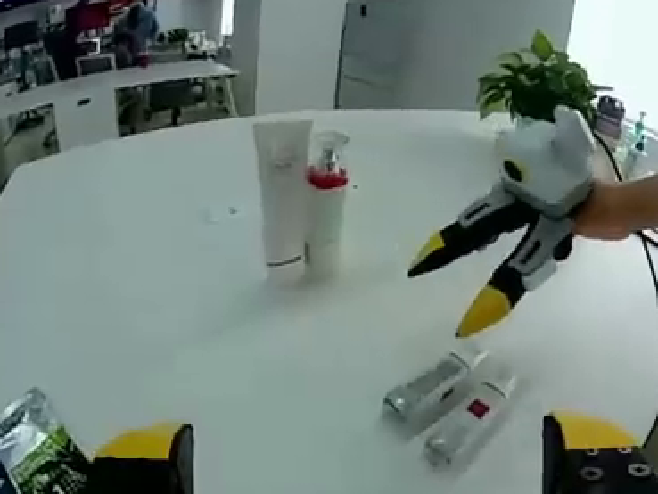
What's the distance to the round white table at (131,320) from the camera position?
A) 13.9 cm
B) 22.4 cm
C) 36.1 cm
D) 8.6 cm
C
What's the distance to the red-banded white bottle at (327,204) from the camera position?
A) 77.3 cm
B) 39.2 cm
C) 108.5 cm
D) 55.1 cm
B
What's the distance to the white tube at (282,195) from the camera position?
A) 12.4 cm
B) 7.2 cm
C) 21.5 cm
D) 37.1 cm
D
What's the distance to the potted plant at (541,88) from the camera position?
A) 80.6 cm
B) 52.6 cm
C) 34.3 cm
A
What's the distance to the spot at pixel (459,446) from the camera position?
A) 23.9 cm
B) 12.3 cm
A
